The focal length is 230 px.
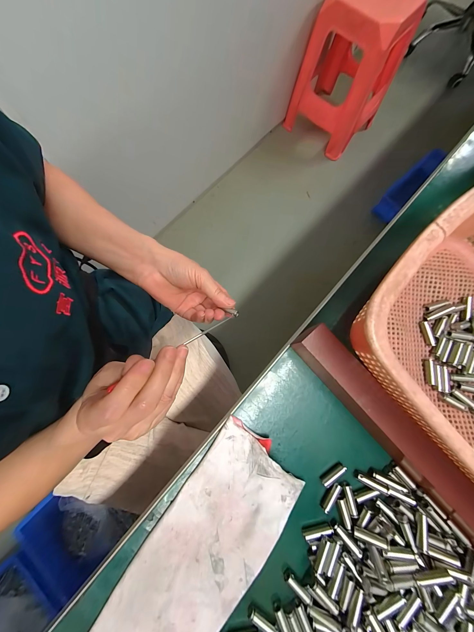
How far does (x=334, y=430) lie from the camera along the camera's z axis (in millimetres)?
213

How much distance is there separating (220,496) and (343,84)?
1781 millimetres

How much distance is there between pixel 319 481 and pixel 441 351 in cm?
17.1

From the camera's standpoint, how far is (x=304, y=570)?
186 millimetres

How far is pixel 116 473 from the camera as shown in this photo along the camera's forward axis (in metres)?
0.321

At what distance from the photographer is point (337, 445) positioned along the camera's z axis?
211 millimetres

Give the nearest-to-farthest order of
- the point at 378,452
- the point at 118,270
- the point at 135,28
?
the point at 378,452
the point at 118,270
the point at 135,28

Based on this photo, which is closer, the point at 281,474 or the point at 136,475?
the point at 281,474

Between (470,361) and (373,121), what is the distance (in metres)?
1.524

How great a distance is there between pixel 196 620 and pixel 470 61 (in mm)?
2202

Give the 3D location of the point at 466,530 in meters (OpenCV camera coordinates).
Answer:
(0.190, 0.178, 0.189)

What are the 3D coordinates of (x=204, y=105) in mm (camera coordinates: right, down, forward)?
(-89, -577, 625)

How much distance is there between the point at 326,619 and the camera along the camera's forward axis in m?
0.173

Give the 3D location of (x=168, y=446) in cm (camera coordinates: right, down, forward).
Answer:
(-10.1, 19.2, 33.6)

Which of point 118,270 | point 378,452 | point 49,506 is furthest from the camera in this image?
point 49,506

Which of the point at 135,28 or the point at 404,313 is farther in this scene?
the point at 135,28

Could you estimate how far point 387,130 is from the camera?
3.818 feet

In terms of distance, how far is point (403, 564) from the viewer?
0.576 feet

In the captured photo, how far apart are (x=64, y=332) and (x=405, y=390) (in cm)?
25.8

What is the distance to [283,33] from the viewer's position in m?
0.960

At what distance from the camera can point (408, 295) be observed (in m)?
0.231

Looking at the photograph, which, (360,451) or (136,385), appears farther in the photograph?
(360,451)

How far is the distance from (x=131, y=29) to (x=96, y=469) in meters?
0.795
